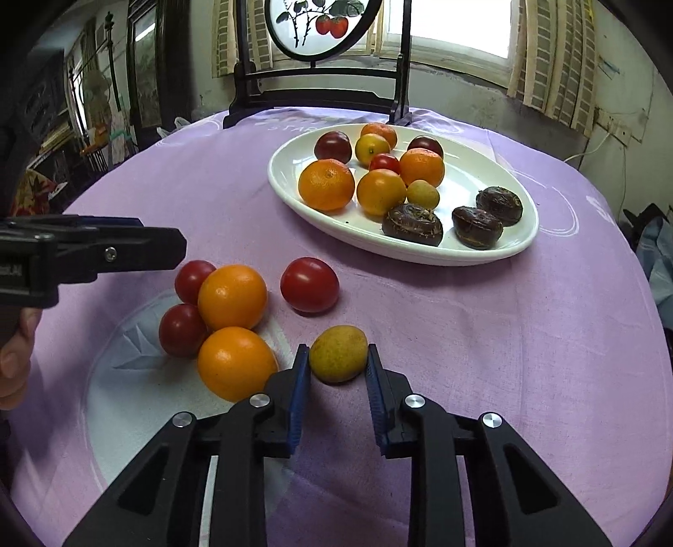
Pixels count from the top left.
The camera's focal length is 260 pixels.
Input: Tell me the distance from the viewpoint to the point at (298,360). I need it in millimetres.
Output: around 107 millimetres
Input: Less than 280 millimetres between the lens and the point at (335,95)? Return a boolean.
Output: false
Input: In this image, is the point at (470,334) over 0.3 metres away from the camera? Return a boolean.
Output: false
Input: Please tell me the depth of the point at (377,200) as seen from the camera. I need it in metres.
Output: around 0.177 metres
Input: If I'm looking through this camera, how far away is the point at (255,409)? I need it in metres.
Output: around 0.072 metres
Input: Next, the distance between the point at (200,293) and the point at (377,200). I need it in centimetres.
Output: around 13.2 centimetres
